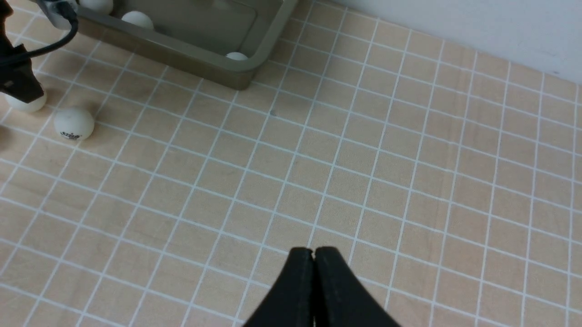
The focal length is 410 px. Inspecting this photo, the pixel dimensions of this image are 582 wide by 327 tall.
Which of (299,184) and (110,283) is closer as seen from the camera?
(110,283)

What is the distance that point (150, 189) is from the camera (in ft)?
1.523

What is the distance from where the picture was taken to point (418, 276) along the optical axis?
450mm

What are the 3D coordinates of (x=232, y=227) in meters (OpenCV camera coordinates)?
(-0.074, 0.063, 0.455)

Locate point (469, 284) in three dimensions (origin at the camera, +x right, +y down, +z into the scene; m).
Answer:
(0.185, 0.124, 0.452)

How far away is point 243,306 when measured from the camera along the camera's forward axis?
1.392 ft

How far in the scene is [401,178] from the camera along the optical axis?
49.5cm

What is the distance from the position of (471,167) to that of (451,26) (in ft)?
0.663

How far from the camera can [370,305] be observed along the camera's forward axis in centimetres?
8.3

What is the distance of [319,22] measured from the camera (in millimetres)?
578

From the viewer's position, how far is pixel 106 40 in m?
0.529

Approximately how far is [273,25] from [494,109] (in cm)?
30.8

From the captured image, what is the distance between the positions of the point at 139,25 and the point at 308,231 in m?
0.324

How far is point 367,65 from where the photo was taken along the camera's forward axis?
1.826 ft

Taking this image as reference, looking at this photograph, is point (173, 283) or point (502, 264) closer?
point (173, 283)

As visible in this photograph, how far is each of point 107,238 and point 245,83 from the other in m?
0.236

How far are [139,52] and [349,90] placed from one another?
10.61 inches

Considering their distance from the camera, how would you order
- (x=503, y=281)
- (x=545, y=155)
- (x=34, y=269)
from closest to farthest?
(x=34, y=269) < (x=503, y=281) < (x=545, y=155)

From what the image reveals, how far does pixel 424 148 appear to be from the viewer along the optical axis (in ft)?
1.684

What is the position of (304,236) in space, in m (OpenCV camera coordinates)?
(0.005, 0.073, 0.458)

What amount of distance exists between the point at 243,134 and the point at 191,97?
8.3cm

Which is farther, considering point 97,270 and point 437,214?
point 437,214

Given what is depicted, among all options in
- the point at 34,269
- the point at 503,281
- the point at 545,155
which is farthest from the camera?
the point at 545,155
